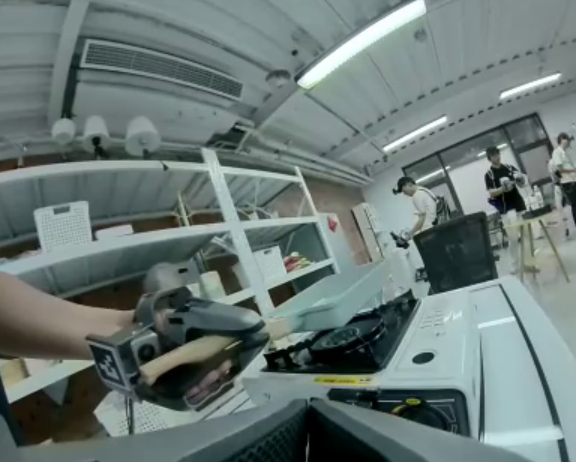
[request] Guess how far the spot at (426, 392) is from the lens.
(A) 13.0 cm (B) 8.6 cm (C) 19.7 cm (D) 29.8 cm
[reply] (A)
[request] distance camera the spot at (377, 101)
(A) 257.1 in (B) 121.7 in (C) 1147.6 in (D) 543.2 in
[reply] (B)
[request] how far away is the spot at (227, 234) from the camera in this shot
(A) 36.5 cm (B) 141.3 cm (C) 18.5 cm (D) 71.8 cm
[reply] (B)
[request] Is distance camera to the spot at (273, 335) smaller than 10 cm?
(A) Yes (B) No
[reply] (B)
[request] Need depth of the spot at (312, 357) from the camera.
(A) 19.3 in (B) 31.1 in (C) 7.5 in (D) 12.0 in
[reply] (D)
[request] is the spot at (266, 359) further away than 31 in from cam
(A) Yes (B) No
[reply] (B)
